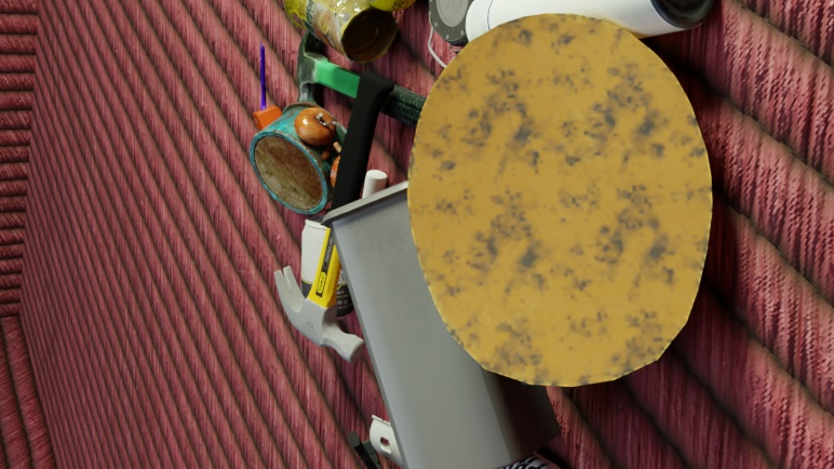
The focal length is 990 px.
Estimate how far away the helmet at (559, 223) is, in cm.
72.5
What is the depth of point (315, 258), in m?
1.134
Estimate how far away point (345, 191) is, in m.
1.062
